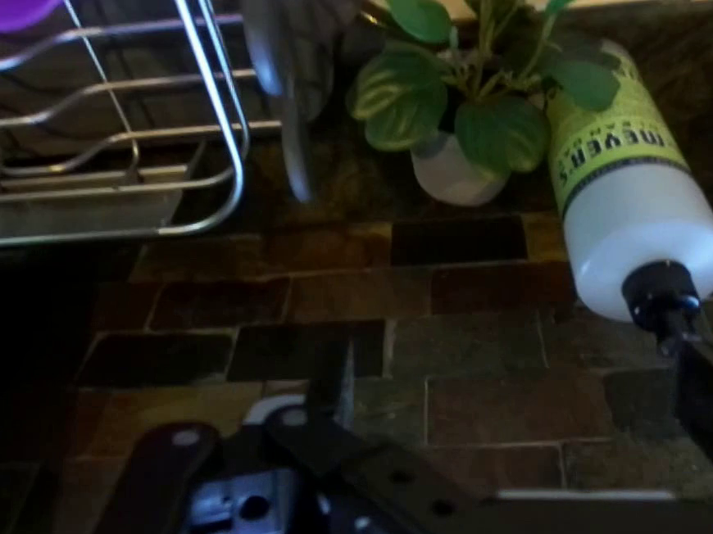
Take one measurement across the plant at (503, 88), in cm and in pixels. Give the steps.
Real size ≈ 13.2 cm
Edge pixels: (352, 88), (618, 88)
Apparent size = 618 - 352 = 266 px
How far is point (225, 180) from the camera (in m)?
0.320
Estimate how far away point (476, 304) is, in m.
0.393
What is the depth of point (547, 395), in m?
0.342
